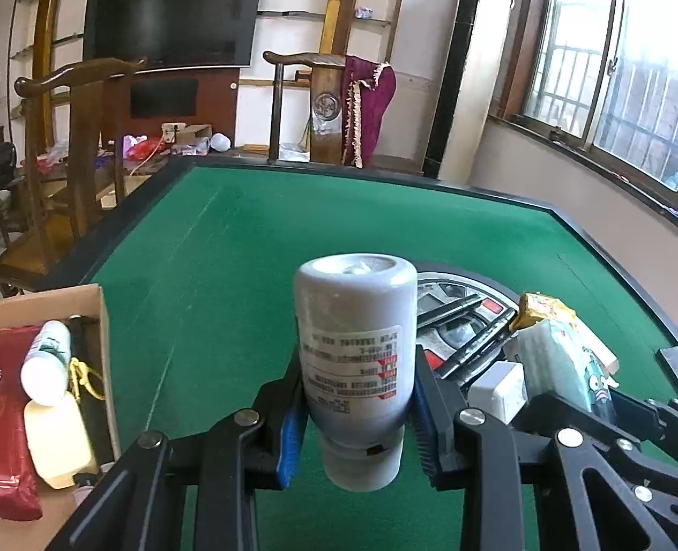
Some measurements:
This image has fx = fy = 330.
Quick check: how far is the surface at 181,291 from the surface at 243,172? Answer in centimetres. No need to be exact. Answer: 35
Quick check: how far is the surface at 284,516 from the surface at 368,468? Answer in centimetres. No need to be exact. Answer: 11
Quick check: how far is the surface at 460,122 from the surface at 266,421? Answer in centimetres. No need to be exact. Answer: 202
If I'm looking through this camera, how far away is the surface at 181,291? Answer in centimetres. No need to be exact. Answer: 30
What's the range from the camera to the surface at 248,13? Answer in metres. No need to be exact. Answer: 1.44
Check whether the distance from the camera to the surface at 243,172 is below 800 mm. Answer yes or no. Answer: Yes.
